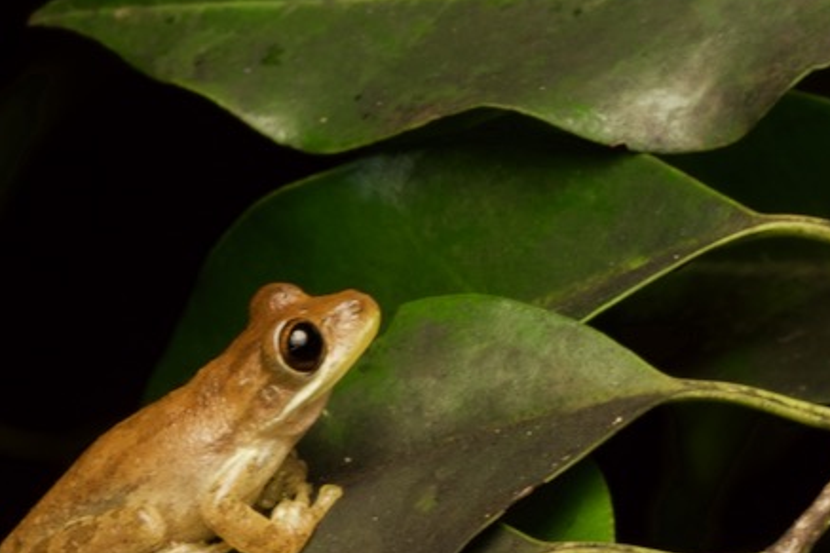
**Question:** Please tell me the depth of the leaf at (420, 462) as seen from the camera.
Options: 13 centimetres | 26 centimetres
**Answer:** 26 centimetres

**Question:** Tell me the distance from the viewpoint to the tree frog at (196, 466).
Options: 14 centimetres | 28 centimetres
**Answer:** 28 centimetres

**Question:** depth of the dark green leaf at (460, 234)
Options: 135 centimetres | 62 centimetres | 28 centimetres
**Answer:** 28 centimetres

**Question:** distance camera the surface at (568, 86)
Options: 14 centimetres | 27 centimetres
**Answer:** 27 centimetres

